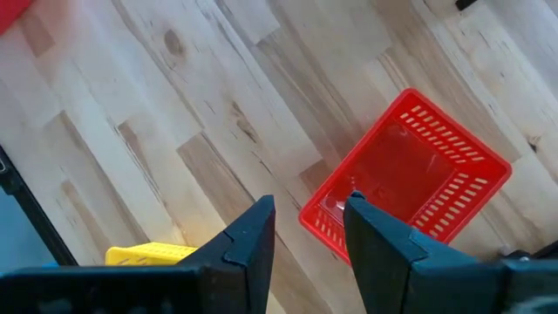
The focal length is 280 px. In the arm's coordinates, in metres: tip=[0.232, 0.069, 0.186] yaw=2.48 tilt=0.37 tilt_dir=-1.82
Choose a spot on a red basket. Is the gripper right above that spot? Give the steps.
Red basket: at (425, 171)
Going straight down, the gripper lands at: (322, 171)
Error right in the picture ~ 0.107 m
Error up in the picture ~ 0.001 m
Picture right, in the arm's axes = (cos(yaw), sin(yaw)) = (cos(2.48), sin(2.48)) = (-0.789, 0.614)
Picture up, in the arm's axes = (-sin(yaw), cos(yaw)) = (-0.614, -0.789)
Move = error right * picture right + error up * picture up = 0.107 * (-0.789, 0.614) + 0.001 * (-0.614, -0.789) = (-0.085, 0.065) m
New position = tip + move = (0.232, 0.069) + (-0.085, 0.065) = (0.147, 0.134) m
Distance to move = sqrt((-0.085)**2 + 0.065**2) = 0.107 m
Lined up (within 0.02 m)? 0.107 >= 0.02, so no
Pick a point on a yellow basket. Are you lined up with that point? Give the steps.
Yellow basket: at (153, 253)
Going straight down, the gripper lands at: (322, 171)
Error right in the picture ~ -0.166 m
Error up in the picture ~ -0.080 m
Picture right, in the arm's axes = (cos(yaw), sin(yaw)) = (cos(2.48), sin(2.48)) = (-0.789, 0.614)
Picture up, in the arm's axes = (-sin(yaw), cos(yaw)) = (-0.614, -0.789)
Move = error right * picture right + error up * picture up = -0.166 * (-0.789, 0.614) + (-0.080) * (-0.614, -0.789) = (0.180, -0.039) m
New position = tip + move = (0.232, 0.069) + (0.180, -0.039) = (0.412, 0.030) m
Distance to move = sqrt(0.180**2 + (-0.039)**2) = 0.184 m
Lined up (within 0.02 m)? 0.184 >= 0.02, so no
